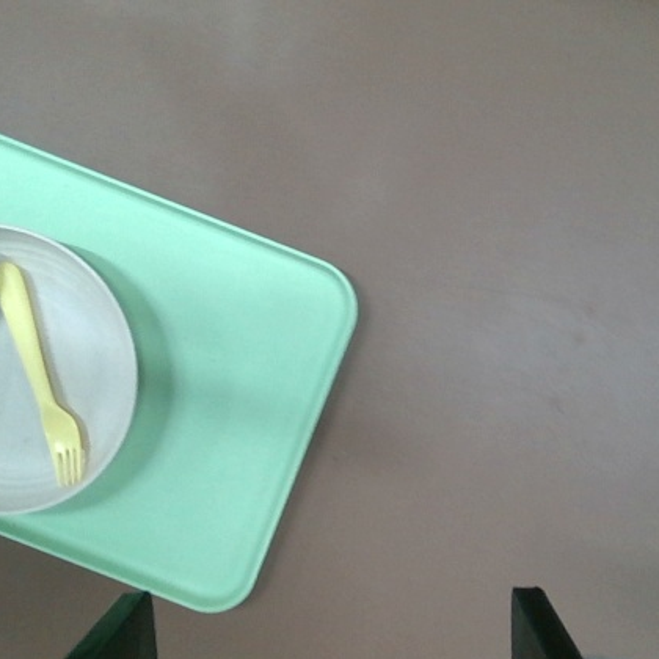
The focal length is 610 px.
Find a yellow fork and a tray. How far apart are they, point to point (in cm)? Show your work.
Yellow fork: at (61, 430), depth ≈ 42.7 cm
Tray: at (242, 322), depth ≈ 42.5 cm
Gap in the image plane ≈ 14.9 cm
Depth gap = 42.7 - 42.5 = 0.2 cm
Total distance = √(gap in the image plane² + depth gap²) = √(14.9² + 0.2²) = 14.9 cm
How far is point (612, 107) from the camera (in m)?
0.410
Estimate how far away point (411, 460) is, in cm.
43.4
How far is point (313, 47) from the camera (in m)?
0.410
